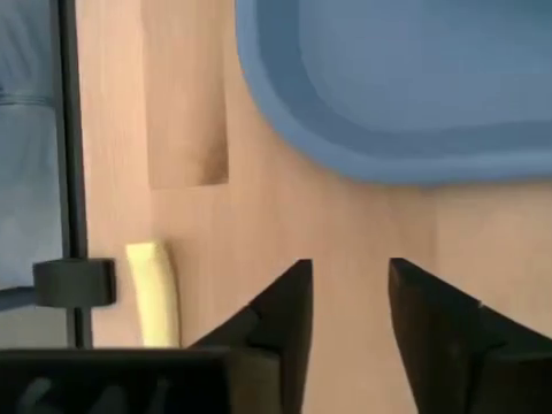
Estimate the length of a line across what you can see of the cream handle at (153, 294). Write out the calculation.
True size ~ 2.1 cm
Opposite edges: (136, 298), (176, 291)
Size in pixels = sqrt((176 - 136)**2 + (298 - 291)**2) = 41 px
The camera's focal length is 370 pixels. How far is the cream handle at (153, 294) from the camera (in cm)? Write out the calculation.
Distance from the camera = focal length * true size / size in pixels = 370 * 2.1 / 41 = 19.0 cm
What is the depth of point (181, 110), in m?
0.195
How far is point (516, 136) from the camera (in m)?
0.139
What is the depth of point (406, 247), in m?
0.160
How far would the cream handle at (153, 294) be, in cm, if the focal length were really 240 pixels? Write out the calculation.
Distance from the camera = focal length * true size / size in pixels = 240 * 2.1 / 41 = 12.3 cm
